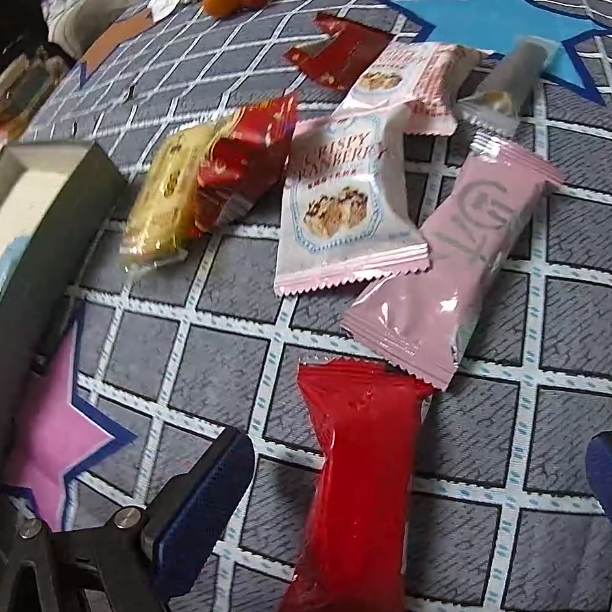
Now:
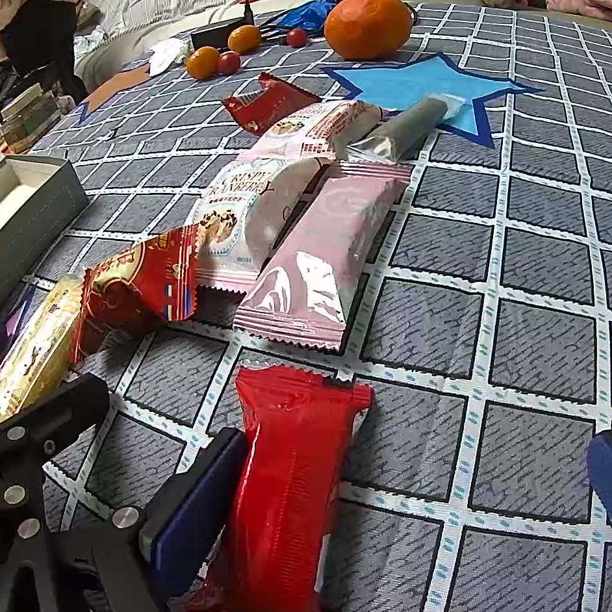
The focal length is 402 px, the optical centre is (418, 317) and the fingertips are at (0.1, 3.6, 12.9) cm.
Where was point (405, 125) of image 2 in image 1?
[516, 77]
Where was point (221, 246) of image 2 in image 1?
[358, 231]
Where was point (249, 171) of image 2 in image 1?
[349, 133]
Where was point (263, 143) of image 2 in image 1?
[355, 101]
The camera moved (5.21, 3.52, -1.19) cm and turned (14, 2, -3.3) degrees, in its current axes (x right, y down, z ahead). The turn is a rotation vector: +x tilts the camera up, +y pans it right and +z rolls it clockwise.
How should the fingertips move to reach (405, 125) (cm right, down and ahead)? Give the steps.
Same point in image 1: (516, 77)
Lens distortion: too large to triangulate
Depth by eye ≈ 19.7 cm
Right of the camera ≈ -0.7 cm
Down from the camera ≈ -10.2 cm
From the fingertips = (right, down, depth) − fingertips = (-0.7, -10.2, 19.7) − (0.1, 3.6, 12.9) = (-0.8, -13.8, 6.8) cm
Would closing now pinch that exact spot? no
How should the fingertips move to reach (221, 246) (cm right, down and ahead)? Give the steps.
Same point in image 1: (358, 231)
Lens distortion: too large to triangulate
Depth by eye ≈ 14.1 cm
Right of the camera ≈ -7.7 cm
Down from the camera ≈ -2.7 cm
From the fingertips = (right, down, depth) − fingertips = (-7.7, -2.7, 14.1) − (0.1, 3.6, 12.9) = (-7.8, -6.3, 1.2) cm
Would closing now pinch that exact spot? no
